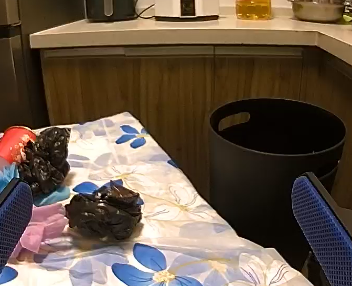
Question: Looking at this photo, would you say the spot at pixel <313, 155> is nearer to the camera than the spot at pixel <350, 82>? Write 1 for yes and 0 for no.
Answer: 1

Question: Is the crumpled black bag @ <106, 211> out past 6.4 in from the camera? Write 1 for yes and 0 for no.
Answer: 1

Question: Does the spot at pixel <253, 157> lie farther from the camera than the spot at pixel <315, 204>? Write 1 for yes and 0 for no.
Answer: 1

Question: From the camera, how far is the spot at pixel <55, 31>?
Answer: 40.0 in

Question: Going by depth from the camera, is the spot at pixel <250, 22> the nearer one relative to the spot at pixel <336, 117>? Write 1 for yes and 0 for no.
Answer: 0

